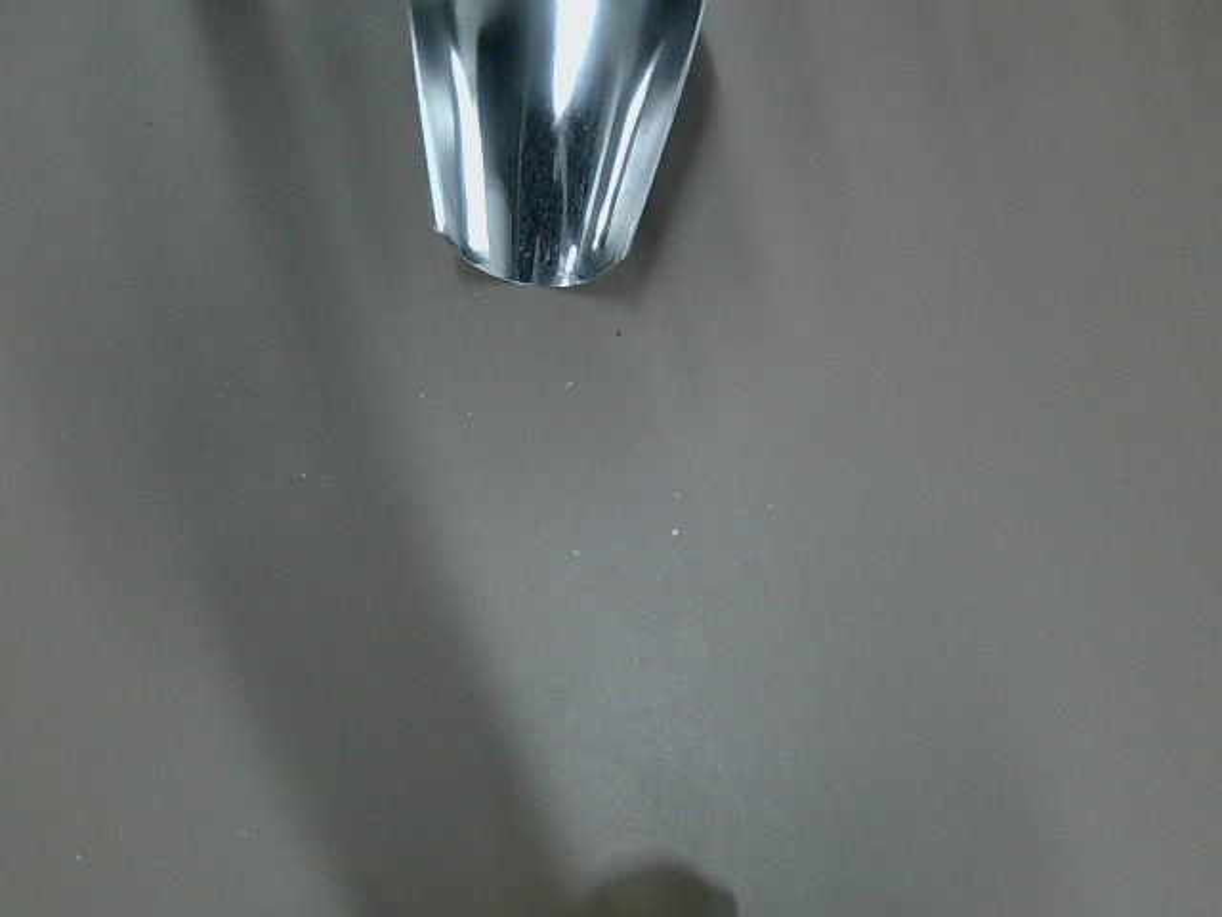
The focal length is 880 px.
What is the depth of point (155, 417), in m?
0.33
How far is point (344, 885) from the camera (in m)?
0.35
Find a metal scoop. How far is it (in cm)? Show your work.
Position in the image: (554, 132)
Edges: (422, 144), (667, 144)
Apparent span = 667 - 422 = 245 px
Physical span ≈ 8.4 cm
Depth = focal length * physical span / apparent span = 880 * 8.4 / 245 = 30.2 cm
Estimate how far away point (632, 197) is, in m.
0.31
